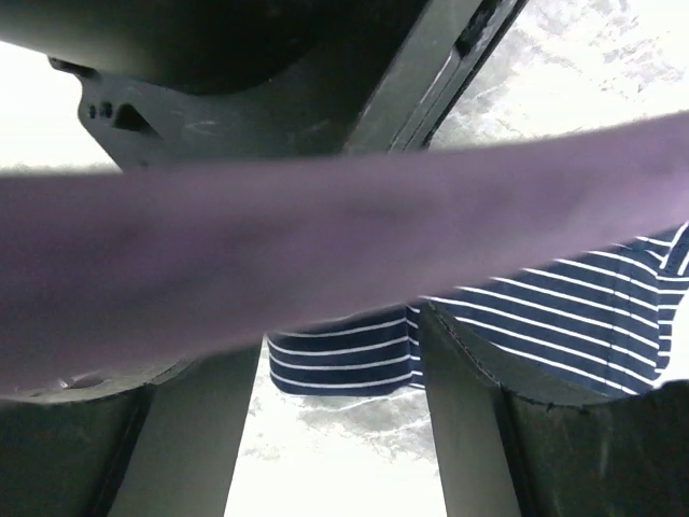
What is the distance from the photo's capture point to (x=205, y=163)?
0.203ft

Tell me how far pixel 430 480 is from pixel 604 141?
0.528 feet

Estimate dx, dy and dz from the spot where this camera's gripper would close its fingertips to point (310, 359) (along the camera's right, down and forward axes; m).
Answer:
(-0.012, 0.023, 0.020)

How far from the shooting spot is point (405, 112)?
6.3 centimetres

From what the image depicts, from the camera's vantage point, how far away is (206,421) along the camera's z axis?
0.10 metres

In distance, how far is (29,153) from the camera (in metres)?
0.17

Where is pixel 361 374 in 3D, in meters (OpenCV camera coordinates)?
(0.003, 0.047, 0.170)

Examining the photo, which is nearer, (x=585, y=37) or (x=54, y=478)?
(x=54, y=478)

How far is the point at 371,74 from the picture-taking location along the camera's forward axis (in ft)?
0.16

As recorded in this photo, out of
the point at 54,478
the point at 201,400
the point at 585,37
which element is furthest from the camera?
the point at 585,37

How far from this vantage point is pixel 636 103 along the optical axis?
0.16 metres

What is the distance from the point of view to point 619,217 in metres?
0.16

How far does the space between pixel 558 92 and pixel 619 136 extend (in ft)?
0.10

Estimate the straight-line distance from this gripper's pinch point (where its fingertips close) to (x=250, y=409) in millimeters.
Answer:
75

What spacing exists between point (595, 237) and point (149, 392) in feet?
0.52

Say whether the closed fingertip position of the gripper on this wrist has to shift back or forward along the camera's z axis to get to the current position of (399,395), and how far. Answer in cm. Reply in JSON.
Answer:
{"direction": "forward", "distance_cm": 3.5}

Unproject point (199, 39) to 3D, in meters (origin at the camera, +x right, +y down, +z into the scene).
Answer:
(-0.016, -0.023, 0.045)

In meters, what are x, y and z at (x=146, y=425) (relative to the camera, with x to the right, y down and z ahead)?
(-0.034, 0.028, 0.069)

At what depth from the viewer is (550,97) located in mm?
161

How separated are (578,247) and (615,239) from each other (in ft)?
0.05

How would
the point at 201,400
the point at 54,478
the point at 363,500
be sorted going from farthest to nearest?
the point at 363,500
the point at 201,400
the point at 54,478

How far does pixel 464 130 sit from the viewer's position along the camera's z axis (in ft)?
0.54

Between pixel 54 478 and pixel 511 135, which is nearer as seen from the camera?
pixel 54 478

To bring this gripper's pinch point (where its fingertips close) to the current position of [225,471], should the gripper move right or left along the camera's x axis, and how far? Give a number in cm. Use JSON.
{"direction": "left", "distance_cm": 2.8}

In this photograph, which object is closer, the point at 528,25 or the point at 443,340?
the point at 443,340

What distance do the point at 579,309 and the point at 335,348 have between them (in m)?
0.10
